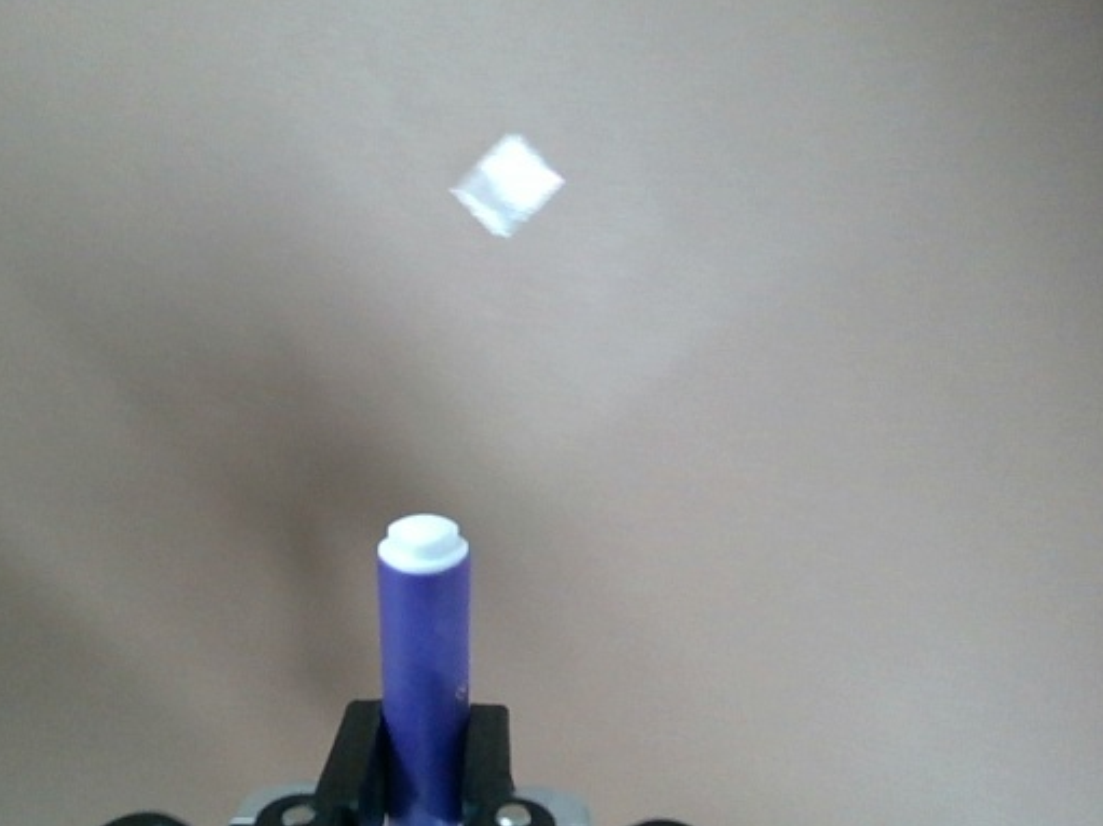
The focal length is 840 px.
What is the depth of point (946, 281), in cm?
31.3
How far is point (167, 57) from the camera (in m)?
0.282
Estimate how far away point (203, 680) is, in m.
0.332
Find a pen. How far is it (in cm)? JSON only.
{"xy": [424, 656], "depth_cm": 14.0}
